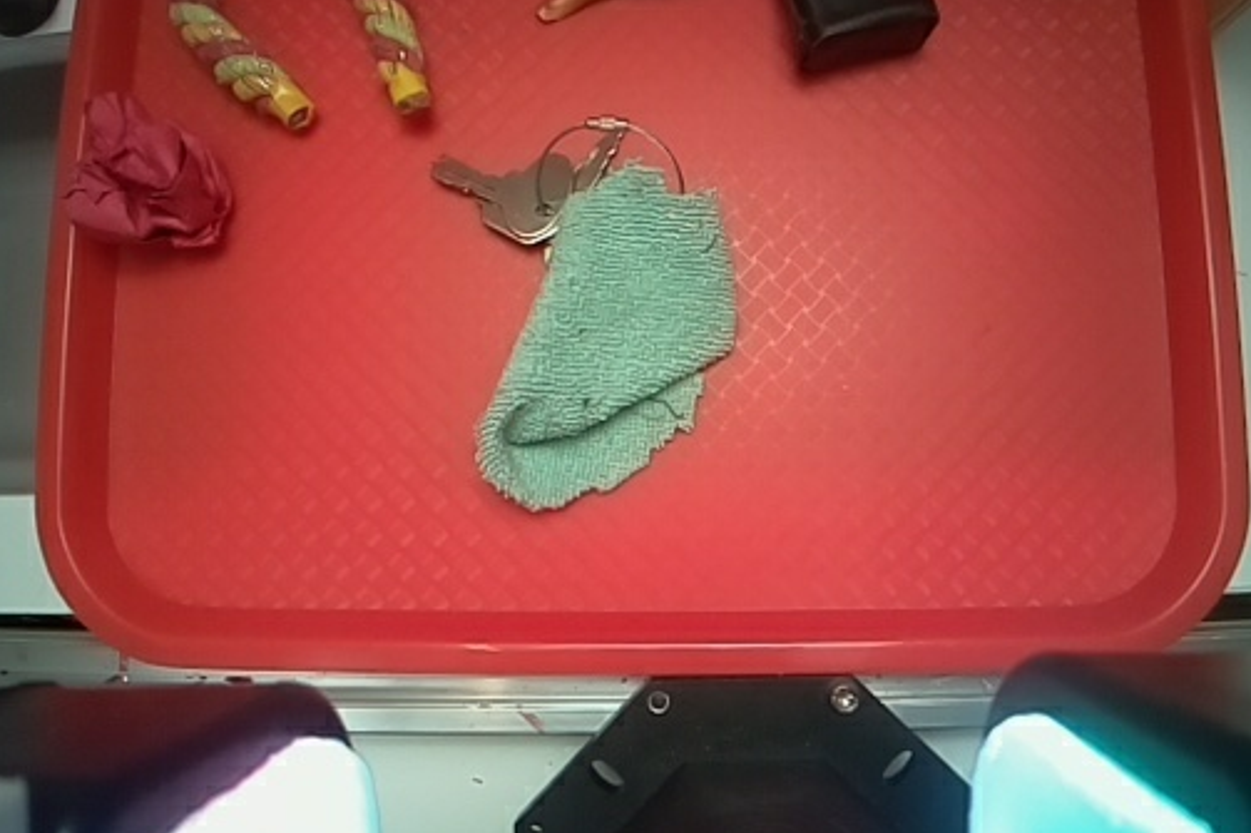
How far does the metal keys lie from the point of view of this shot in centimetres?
Approximately 30.4 centimeters.
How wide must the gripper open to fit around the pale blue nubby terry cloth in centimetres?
Approximately 6.6 centimeters.
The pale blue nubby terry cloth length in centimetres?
Approximately 12.2 centimeters.
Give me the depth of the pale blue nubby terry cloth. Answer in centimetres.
Approximately 29.3 centimeters.
